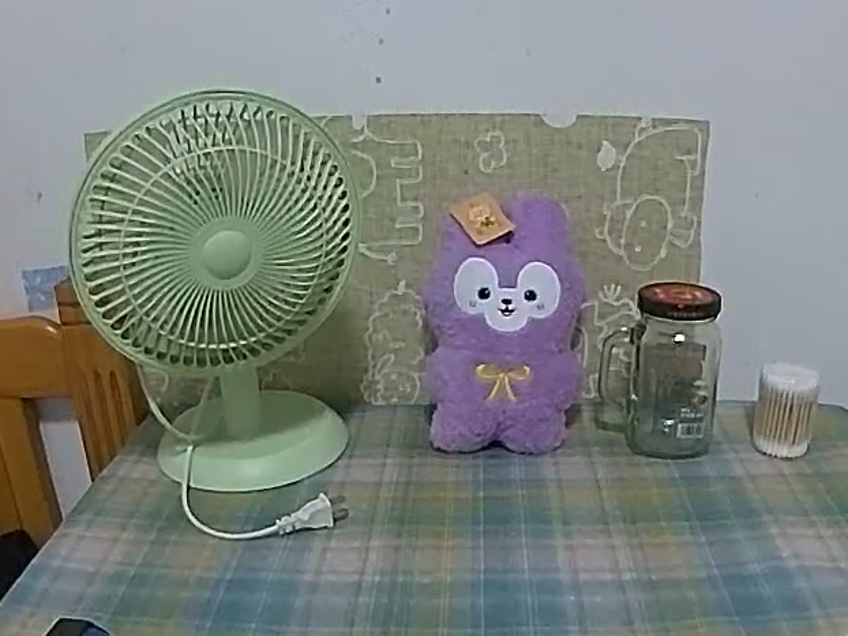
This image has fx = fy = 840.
Knock the purple plush rabbit into the green desk fan: which way does the green desk fan go on camera, right or left? Answer: Left.
After a vertical flip (top swapped with bottom), which half of the image would the green desk fan be in, left or right? Answer: Left.
